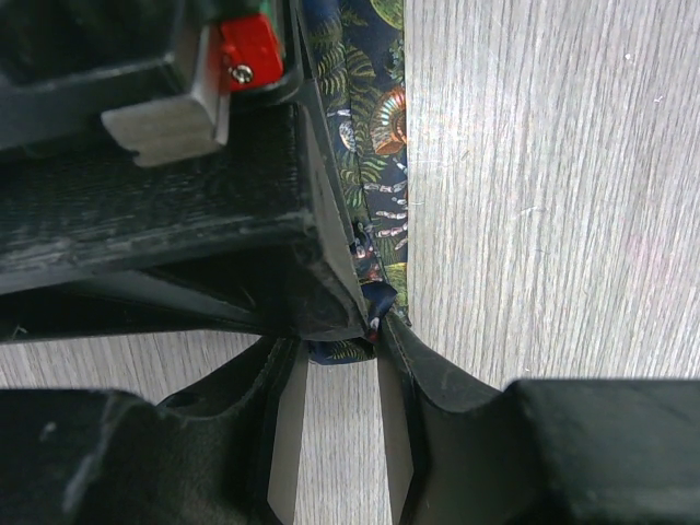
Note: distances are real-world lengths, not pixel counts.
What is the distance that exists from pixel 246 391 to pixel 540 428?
0.056 metres

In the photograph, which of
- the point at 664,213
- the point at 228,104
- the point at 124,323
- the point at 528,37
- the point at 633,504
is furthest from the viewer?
the point at 664,213

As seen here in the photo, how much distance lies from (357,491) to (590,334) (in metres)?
0.119

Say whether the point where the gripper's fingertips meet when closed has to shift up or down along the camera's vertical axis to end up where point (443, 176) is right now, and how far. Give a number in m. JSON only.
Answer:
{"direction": "up", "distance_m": 0.048}

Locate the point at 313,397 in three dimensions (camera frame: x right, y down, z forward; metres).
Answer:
(-0.015, 0.052, 0.169)

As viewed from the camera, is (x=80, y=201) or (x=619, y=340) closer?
(x=80, y=201)

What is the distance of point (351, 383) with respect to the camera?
16.9 centimetres

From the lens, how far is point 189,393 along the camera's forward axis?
75 millimetres

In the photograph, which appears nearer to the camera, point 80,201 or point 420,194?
point 80,201

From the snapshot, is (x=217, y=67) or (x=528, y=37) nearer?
(x=217, y=67)

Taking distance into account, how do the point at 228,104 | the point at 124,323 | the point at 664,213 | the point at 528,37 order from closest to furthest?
the point at 228,104, the point at 124,323, the point at 528,37, the point at 664,213

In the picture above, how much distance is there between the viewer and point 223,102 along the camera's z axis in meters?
0.047

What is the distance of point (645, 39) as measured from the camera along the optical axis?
5.28 inches

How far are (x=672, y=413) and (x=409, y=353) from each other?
0.067 meters

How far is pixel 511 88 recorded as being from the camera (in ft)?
0.445

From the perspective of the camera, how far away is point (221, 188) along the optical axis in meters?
0.049

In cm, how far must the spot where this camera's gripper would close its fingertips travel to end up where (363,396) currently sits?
4.1

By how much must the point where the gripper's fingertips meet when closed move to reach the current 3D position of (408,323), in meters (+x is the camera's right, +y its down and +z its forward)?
(0.024, 0.003, 0.008)

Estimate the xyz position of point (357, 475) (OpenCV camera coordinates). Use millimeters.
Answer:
(3, 91, 185)

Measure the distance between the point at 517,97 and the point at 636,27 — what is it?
4.1cm

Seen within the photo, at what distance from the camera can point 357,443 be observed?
7.05 inches

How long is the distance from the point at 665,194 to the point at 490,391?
0.126 metres

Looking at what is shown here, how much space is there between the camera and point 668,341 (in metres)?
0.175

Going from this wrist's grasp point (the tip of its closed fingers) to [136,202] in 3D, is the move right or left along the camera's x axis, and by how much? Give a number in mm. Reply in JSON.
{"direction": "left", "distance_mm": 21}

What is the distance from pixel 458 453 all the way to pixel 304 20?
0.366 feet

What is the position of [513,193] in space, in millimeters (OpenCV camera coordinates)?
(56, -25, 148)

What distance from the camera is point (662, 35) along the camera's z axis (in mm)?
134
